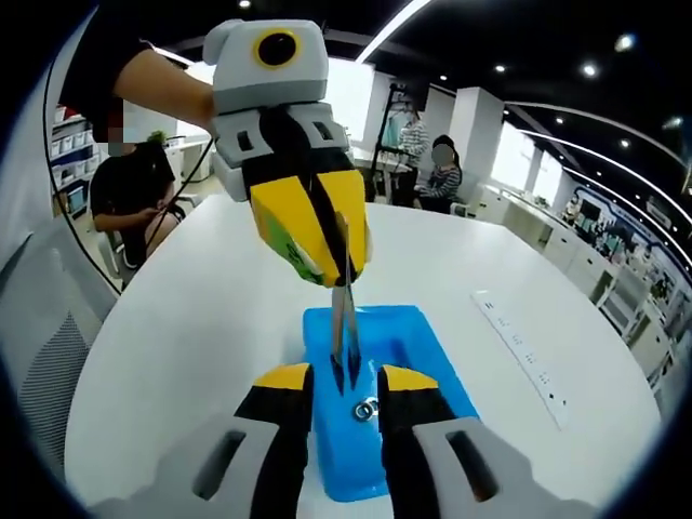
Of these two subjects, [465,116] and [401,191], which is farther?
[465,116]

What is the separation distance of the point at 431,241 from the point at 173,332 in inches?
21.38

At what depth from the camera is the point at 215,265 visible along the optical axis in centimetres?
31.7

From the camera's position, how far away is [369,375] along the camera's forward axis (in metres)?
0.208

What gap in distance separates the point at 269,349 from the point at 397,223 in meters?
0.474

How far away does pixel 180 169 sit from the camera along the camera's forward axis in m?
2.637

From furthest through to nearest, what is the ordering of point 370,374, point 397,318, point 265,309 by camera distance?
point 265,309
point 397,318
point 370,374

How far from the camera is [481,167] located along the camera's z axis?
340.6 centimetres

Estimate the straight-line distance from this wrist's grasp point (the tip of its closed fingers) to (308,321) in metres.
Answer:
0.083

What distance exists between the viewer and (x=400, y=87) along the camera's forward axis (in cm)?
139.8

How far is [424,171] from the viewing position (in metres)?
2.591

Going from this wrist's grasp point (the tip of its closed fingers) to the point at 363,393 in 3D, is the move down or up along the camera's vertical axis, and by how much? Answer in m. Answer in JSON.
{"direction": "down", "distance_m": 0.059}

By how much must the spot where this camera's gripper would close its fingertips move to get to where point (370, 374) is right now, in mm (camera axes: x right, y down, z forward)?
(19, 49, 84)

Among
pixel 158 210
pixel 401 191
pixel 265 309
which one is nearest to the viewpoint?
pixel 265 309

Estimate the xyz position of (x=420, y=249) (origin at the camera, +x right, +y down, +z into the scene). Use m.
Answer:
(0.158, -0.032, 0.479)

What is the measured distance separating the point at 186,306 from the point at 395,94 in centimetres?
200.0

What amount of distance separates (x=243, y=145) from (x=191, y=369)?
8.15 inches

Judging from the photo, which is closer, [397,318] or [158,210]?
[397,318]

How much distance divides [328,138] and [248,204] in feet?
1.679

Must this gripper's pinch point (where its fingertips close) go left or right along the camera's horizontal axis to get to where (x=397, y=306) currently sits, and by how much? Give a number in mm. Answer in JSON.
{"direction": "right", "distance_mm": 48}

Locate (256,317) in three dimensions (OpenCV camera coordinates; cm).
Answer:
(-10.7, 6.3, 25.0)

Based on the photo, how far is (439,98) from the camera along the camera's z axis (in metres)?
3.387

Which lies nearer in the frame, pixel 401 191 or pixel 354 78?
pixel 401 191

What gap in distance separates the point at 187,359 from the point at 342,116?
4.385m

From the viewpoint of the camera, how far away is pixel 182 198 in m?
0.932

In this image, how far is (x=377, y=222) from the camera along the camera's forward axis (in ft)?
1.879

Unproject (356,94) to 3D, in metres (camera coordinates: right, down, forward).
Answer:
(0.165, -3.113, 3.359)
